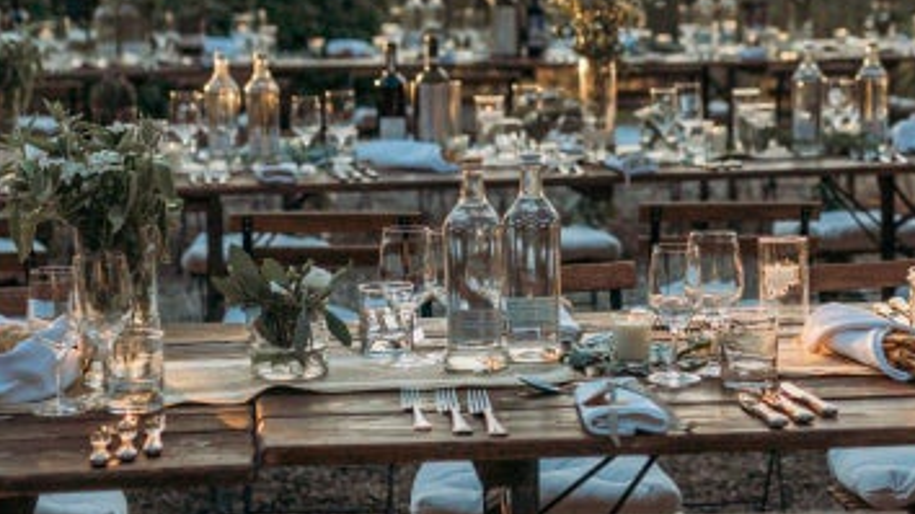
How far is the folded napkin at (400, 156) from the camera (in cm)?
777.3
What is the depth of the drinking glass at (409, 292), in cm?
447.3
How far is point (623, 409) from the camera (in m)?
3.885
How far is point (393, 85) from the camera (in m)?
8.156
